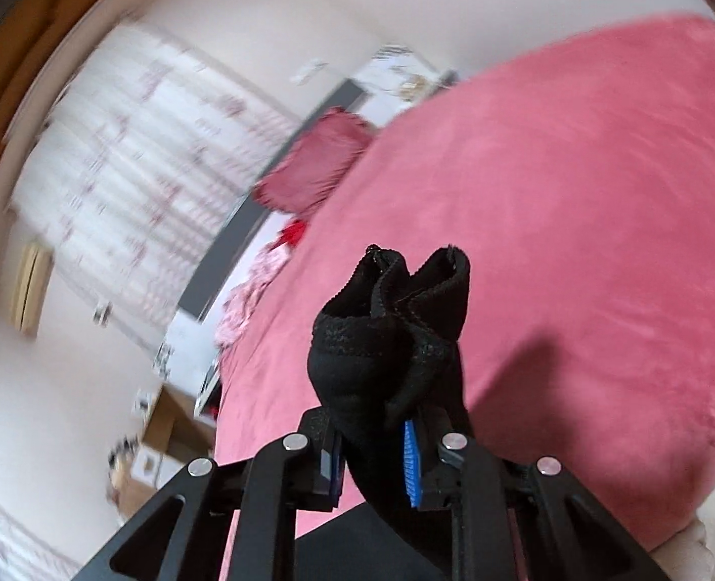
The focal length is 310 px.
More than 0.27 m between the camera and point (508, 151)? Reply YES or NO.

YES

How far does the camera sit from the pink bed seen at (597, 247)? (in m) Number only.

0.28

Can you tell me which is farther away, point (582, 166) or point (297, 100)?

point (297, 100)

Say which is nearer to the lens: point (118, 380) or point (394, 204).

point (394, 204)

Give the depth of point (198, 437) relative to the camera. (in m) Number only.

2.12

